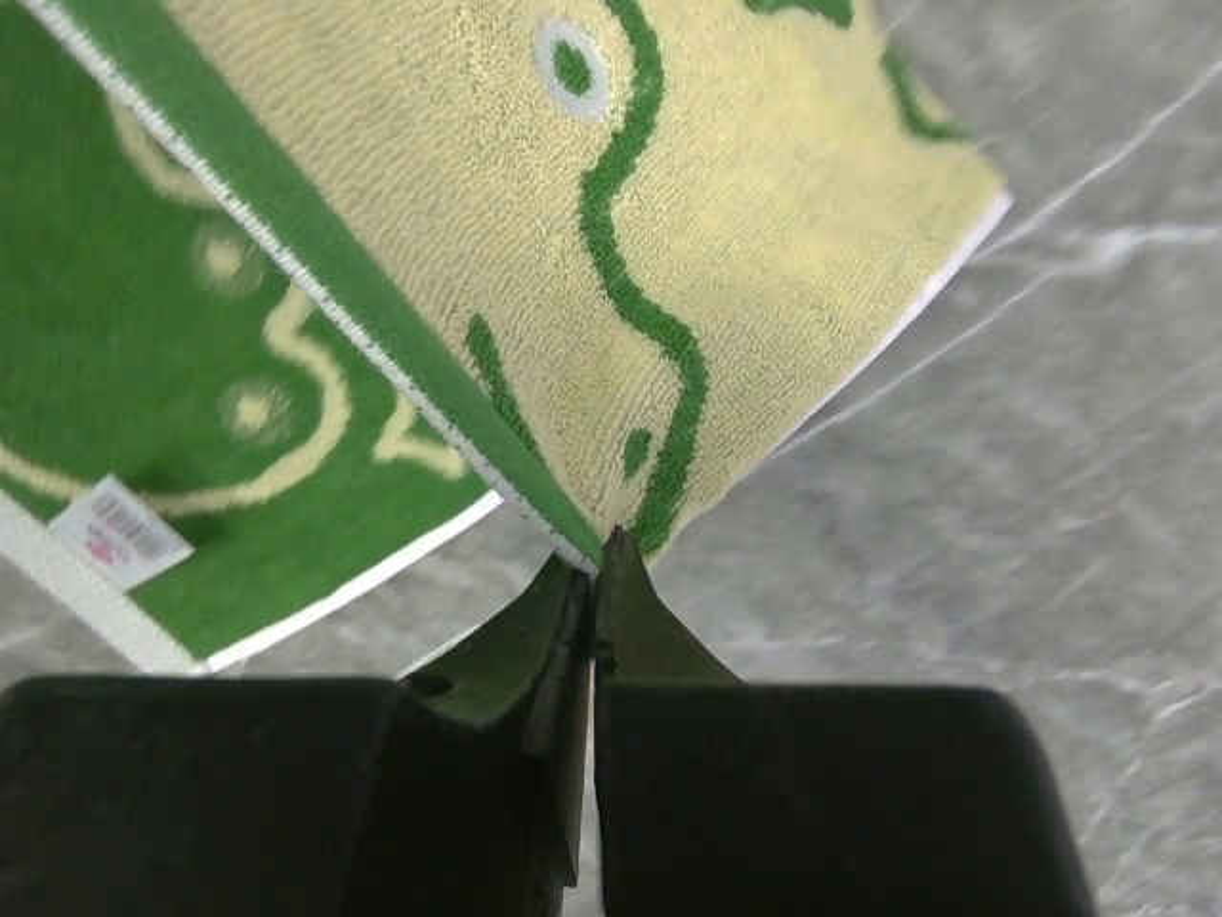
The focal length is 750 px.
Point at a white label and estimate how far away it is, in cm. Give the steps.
Position in the image: (117, 533)
Edges: (77, 498), (159, 572)
Apparent size = sqrt((159 - 77)**2 + (572 - 498)**2) = 110 px
Physical size ~ 3.2 cm
Depth = focal length * physical size / apparent size = 750 * 3.2 / 110 = 21.8 cm
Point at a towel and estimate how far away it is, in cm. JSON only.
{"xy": [617, 230], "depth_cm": 14.7}
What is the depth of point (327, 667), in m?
0.261
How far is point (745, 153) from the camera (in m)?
0.163
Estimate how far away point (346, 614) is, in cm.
25.5
